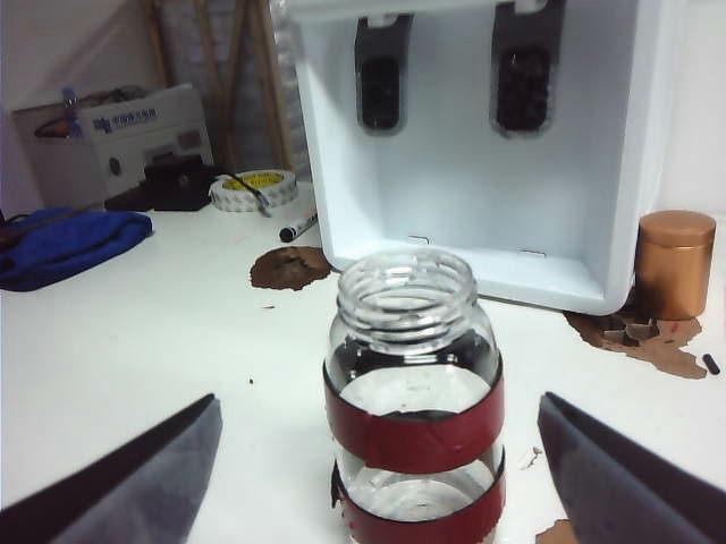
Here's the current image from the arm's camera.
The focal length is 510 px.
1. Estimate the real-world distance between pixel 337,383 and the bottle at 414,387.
27mm
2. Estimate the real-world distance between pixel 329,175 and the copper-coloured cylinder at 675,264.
269mm
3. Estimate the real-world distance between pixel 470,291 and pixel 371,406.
47mm
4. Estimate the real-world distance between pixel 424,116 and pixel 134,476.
369mm
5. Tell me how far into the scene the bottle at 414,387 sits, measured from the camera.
156mm
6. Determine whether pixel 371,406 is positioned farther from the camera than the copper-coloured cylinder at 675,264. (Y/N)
N
